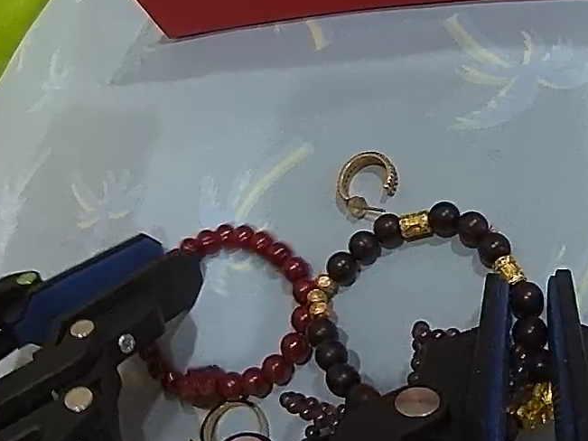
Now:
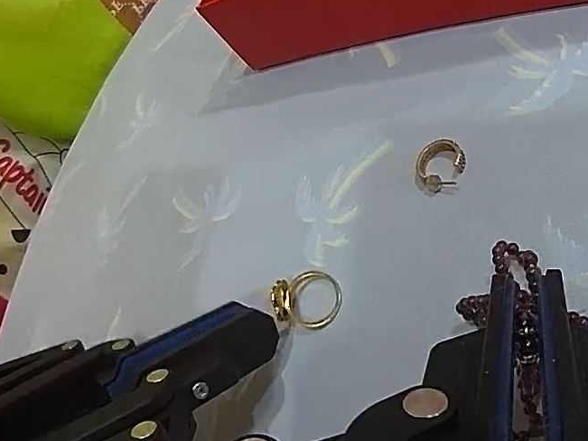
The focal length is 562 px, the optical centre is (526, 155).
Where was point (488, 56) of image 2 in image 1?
[436, 49]
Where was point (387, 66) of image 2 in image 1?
[315, 49]
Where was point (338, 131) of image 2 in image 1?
[252, 124]
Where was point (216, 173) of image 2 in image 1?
[118, 158]
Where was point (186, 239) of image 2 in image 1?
[82, 235]
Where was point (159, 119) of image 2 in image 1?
[69, 86]
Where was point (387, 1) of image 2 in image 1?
out of view
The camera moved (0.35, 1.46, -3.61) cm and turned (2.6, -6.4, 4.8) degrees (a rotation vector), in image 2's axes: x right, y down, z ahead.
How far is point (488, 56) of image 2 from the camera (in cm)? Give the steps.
Match in image 1: (436, 49)
Lens distortion: small
With the camera's turn undone = (436, 49) rotated by (-2.6, 6.4, -4.8) degrees = (493, 81)
Shift in y = 81 - 56 = 25 px
Pixels from centre = 81 - 155 = -74 px
Depth = (focal length * move down - pixels from centre * move ahead) / shift = (562 * 1.46 - (-74) * (-3.61)) / 25 = (820.52 - 267.14) / 25 = 553.38 / 25 = 22.1 cm
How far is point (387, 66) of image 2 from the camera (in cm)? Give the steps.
Match in image 1: (315, 49)
Lens distortion: too large to triangulate
Depth ~ 23.5 cm
